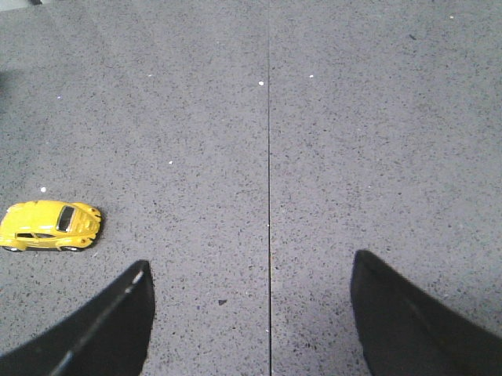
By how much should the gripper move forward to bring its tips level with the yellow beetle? 23 cm.
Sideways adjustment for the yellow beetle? Left 18 cm.
